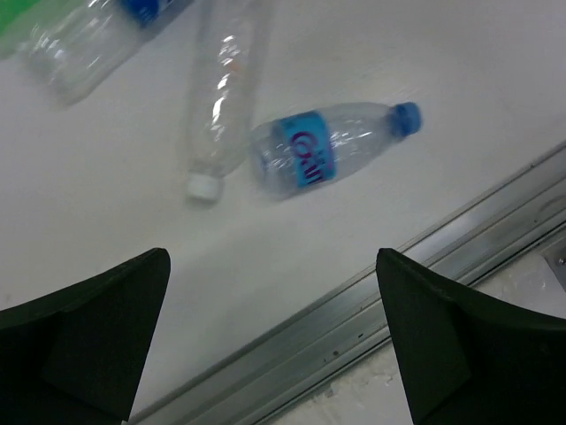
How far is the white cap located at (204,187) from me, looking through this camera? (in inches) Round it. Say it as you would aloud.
thirteen inches

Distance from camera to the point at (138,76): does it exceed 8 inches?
yes

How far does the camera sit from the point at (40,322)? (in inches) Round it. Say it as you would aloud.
three inches

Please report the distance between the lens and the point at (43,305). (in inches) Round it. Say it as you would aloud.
three inches

